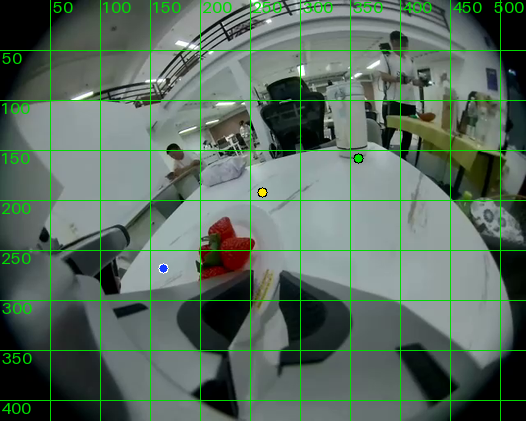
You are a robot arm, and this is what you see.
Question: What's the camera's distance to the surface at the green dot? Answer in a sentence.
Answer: The camera sees the surface at the green dot at a depth of 26.4 cm.

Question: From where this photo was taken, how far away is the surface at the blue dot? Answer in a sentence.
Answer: From the lens, the surface at the blue dot is about 19.4 cm away.

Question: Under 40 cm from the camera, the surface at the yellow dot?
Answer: Yes

